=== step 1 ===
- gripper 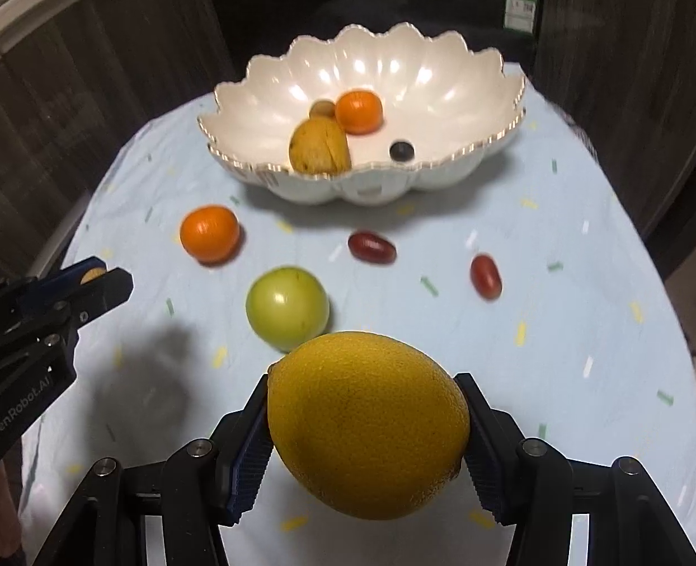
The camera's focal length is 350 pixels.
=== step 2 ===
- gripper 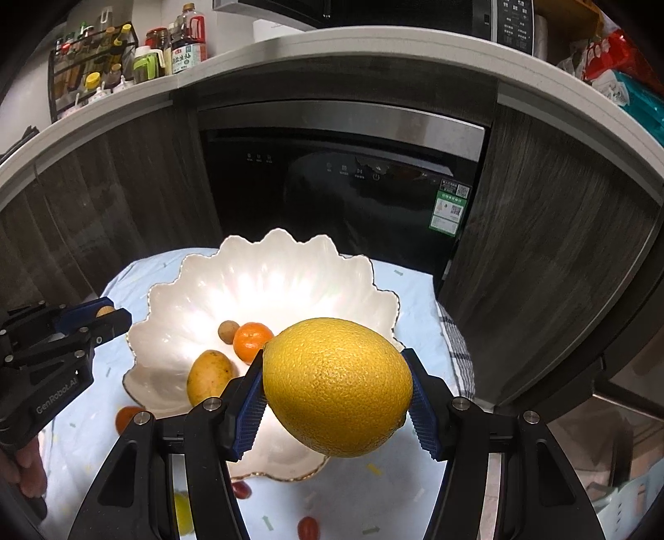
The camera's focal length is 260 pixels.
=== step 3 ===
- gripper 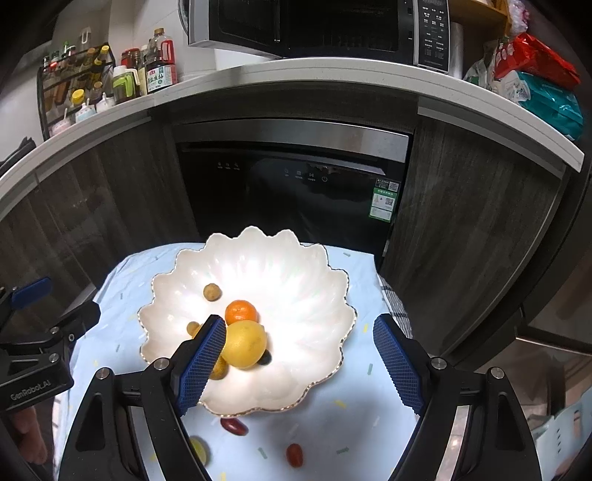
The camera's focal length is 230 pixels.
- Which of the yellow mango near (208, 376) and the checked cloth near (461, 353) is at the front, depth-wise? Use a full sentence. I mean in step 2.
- Comparing the yellow mango near (208, 376) and the checked cloth near (461, 353), the smaller distance from the camera belongs to the yellow mango.
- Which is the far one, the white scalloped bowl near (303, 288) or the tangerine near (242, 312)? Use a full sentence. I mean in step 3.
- Comparing the tangerine near (242, 312) and the white scalloped bowl near (303, 288), the more distant object is the white scalloped bowl.
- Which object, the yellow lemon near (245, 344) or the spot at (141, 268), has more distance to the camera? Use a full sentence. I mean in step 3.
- Comparing the spot at (141, 268) and the yellow lemon near (245, 344), the more distant object is the spot at (141, 268).
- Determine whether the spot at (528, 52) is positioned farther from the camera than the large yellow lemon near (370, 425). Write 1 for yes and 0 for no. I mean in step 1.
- 1
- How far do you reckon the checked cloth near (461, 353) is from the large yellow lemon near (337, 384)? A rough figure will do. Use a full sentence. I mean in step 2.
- Measured in 3D, the distance from the checked cloth near (461, 353) to the large yellow lemon near (337, 384) is 25 cm.
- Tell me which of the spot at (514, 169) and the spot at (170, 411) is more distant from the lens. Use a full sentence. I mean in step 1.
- When the spot at (514, 169) and the spot at (170, 411) are compared by camera distance, the farther is the spot at (514, 169).
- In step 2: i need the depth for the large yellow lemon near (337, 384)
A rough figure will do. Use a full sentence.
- The large yellow lemon near (337, 384) appears at a camera distance of 7 cm.
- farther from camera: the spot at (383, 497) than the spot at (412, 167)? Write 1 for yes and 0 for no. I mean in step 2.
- 0
